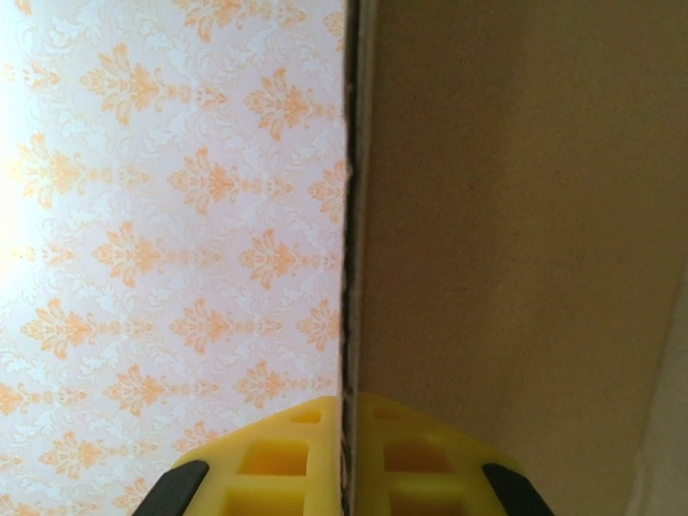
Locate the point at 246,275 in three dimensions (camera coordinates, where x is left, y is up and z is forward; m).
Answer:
(0.089, -0.016, 0.411)

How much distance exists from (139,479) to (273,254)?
0.292m

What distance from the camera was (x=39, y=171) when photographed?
1.108 ft

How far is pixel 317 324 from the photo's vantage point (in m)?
0.447

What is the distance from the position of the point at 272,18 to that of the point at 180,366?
1.089 ft

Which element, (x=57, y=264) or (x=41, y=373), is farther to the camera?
(x=41, y=373)

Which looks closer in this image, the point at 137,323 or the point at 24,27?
the point at 24,27

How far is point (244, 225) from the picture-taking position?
394 mm

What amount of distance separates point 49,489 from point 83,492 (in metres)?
0.031

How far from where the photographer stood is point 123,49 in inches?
12.82

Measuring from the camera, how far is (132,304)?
0.392 metres

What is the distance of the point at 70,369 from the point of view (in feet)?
1.301

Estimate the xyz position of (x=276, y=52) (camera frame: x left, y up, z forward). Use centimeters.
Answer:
(5.2, 17.4, 35.3)

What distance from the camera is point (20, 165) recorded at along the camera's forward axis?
333mm

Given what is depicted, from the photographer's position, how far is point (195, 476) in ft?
0.197

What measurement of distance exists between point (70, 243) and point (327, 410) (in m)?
0.362

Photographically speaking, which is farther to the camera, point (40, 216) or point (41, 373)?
point (41, 373)

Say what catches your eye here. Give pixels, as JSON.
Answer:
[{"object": "box", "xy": [516, 215]}]
